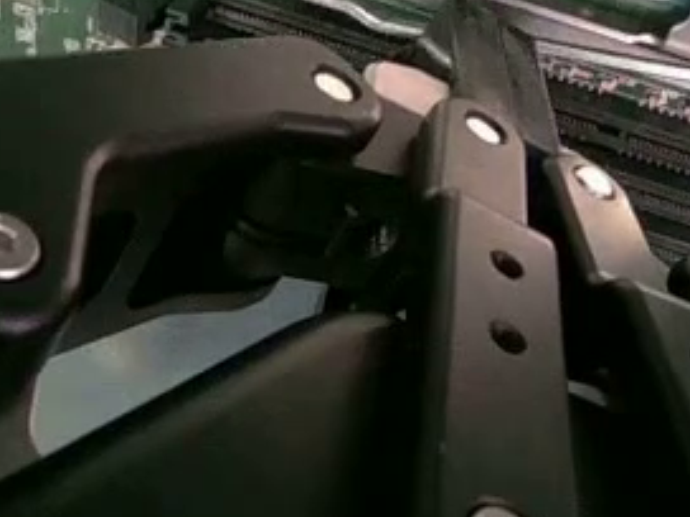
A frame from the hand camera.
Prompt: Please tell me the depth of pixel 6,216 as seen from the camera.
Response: About 7.8 cm.

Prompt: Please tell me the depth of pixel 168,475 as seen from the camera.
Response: About 7.1 cm.

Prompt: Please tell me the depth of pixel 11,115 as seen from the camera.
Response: About 8.7 cm.

